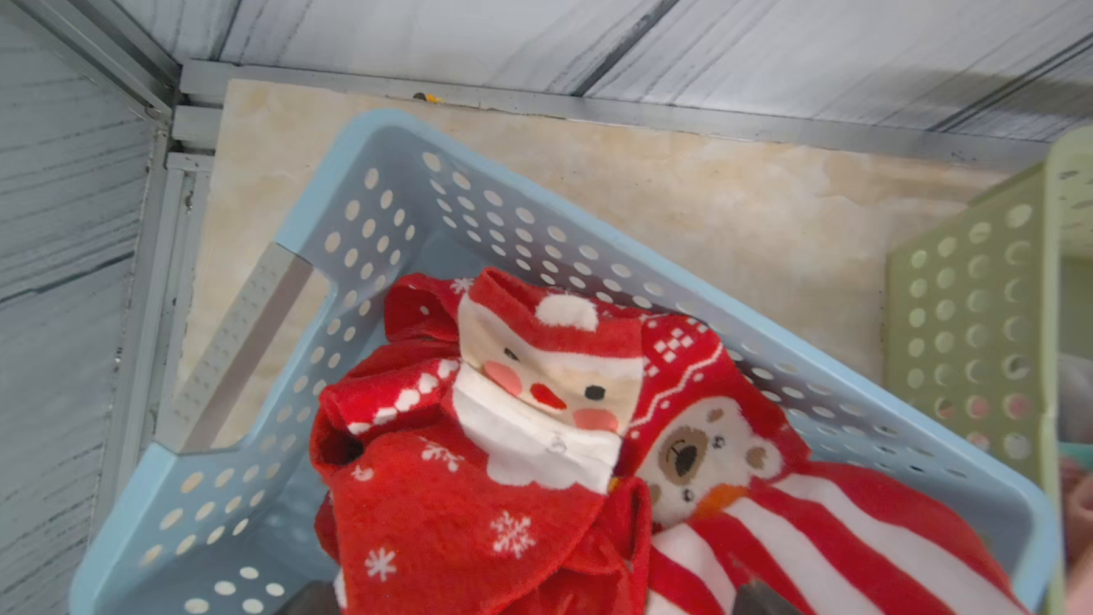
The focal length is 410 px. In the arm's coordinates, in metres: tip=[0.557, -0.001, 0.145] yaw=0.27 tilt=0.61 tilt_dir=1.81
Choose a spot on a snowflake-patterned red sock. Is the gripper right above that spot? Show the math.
Snowflake-patterned red sock: at (461, 546)
Where the gripper would land: (521, 543)
Gap right in the picture ≈ -0.020 m
Gap up in the picture ≈ -0.002 m
Picture right, in the arm's axes = (cos(yaw), sin(yaw)) = (cos(0.27), sin(0.27)) = (0.964, 0.267)
Picture up, in the arm's axes = (-sin(yaw), cos(yaw)) = (-0.267, 0.964)
Move = gap right * picture right + gap up * picture up = -0.020 * (0.964, 0.267) + (-0.002) * (-0.267, 0.964) = (-0.019, -0.007) m
Goal = tip + move = (0.557, -0.001) + (-0.019, -0.007) = (0.538, -0.008) m
Length of the move = sqrt((-0.019)^2 + (-0.007)^2) = 0.02025 m
Lined up (within 0.02 m)? 0.02025 >= 0.02, so no
